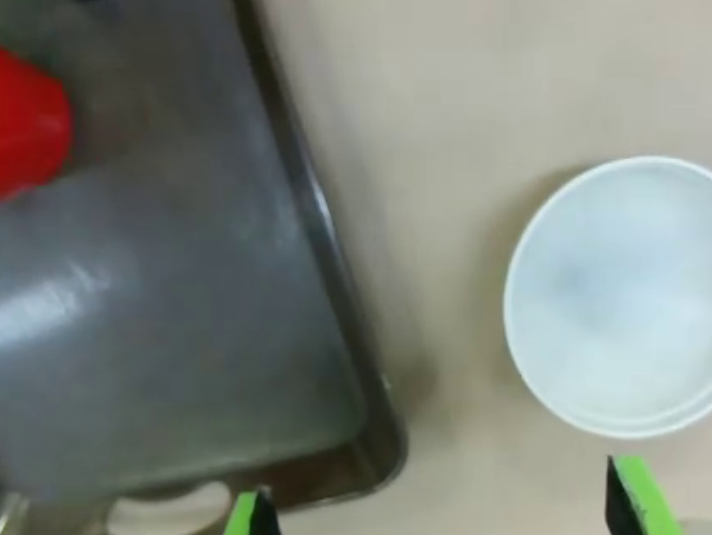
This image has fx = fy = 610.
Q1. How far is the point at [361, 480] from where the picture was taken? Tell me briefly.
A1. Maybe 288 mm.

Q2. Estimate the camera's range to the point at [309, 400]. Tell me briefly.
A2. Roughly 288 mm.

Q3. Depth of the point at [581, 210] from the viewer? Tell me briefly.
A3. The camera is 256 mm from the point at [581, 210].

Q4. Kindly provide the distance between the point at [581, 210] and the point at [309, 400]. Tell me briefly.
A4. The distance is about 154 mm.

Q5. What distance is the point at [620, 270] from the camera at? Tell me briefly.
A5. 260 mm.

Q6. Roughly how far is the point at [635, 100] from the point at [620, 270] in the actual scene? Tell me briefly.
A6. Roughly 81 mm in a straight line.

